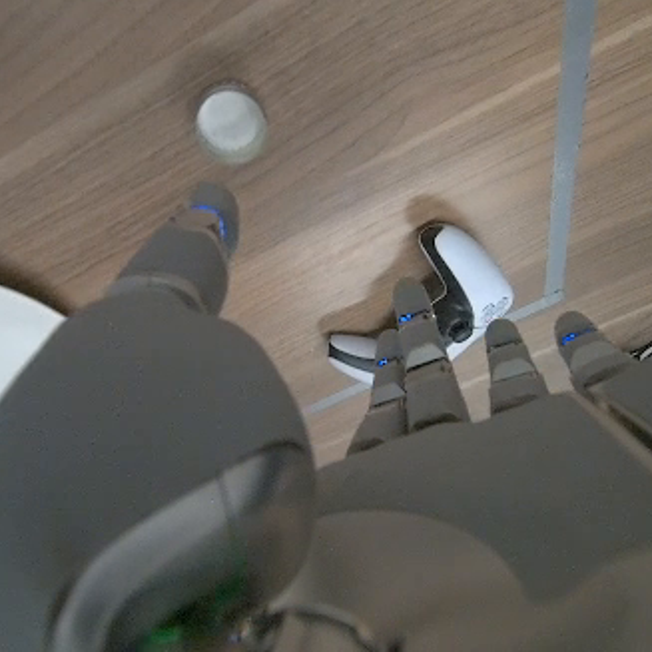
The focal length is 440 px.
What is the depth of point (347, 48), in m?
0.25
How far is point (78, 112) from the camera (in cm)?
23.9
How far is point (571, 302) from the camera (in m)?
0.50
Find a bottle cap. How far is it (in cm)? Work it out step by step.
Pixel: (228, 124)
Opposite edges: (207, 149), (256, 100)
Apparent span = √((256 − 207)² + (149 − 100)²) = 69 px
True span ≈ 3.8 cm
Depth = focal length × true span / apparent span = 440 × 3.8 / 69 = 24.2 cm
